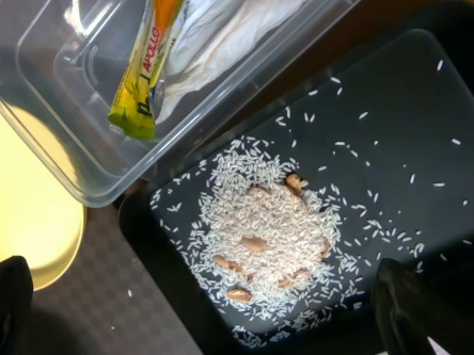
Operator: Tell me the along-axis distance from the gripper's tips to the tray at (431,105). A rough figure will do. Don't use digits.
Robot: one hundred fifty-seven millimetres
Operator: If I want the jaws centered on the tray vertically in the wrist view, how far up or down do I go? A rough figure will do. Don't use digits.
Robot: nine millimetres up
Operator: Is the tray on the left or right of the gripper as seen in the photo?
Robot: right
